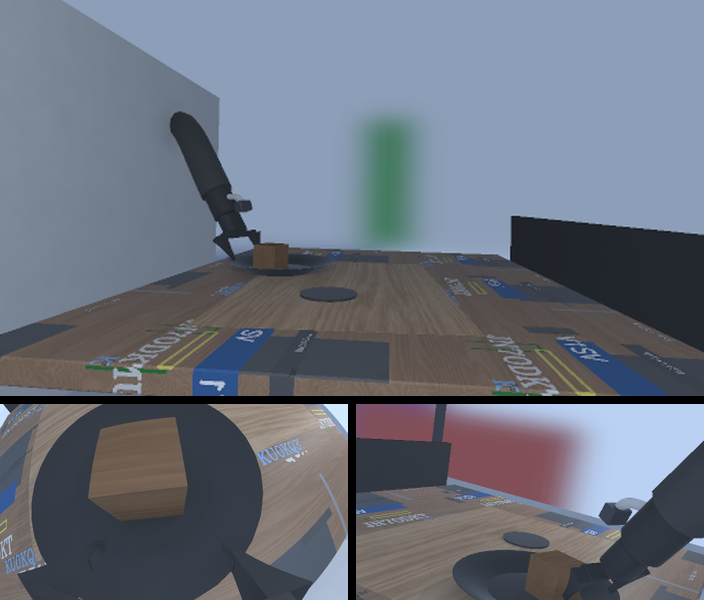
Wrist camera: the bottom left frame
Query: How far off are the gripper fingertips from the plate? Reply in plain English.
Result: The gap from the gripper tips to the plate is around 2.6 cm.
